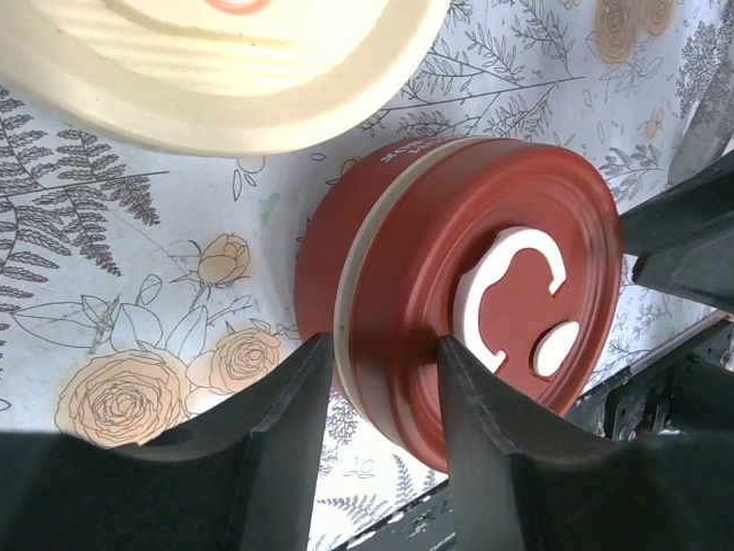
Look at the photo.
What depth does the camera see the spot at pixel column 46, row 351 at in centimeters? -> Roughly 14.9cm
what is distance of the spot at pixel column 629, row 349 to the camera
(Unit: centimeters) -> Roughly 35.7cm
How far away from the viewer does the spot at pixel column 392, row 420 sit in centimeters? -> Roughly 14.5cm
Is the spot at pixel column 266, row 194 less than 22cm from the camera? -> Yes
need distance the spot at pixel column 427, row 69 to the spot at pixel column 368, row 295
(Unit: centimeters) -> Roughly 10.5cm
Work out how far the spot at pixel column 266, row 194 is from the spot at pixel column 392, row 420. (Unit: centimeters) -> Roughly 8.7cm
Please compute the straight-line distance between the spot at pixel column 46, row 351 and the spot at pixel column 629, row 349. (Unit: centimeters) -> Roughly 35.9cm
